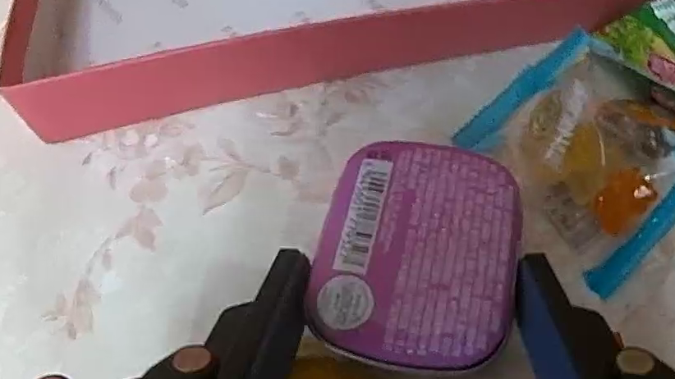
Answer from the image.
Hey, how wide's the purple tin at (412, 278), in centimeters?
about 4.4 cm
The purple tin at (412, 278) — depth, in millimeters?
about 104 mm
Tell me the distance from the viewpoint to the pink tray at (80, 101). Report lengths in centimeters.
about 12.6 cm
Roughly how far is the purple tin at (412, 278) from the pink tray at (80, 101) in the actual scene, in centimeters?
about 10.9 cm
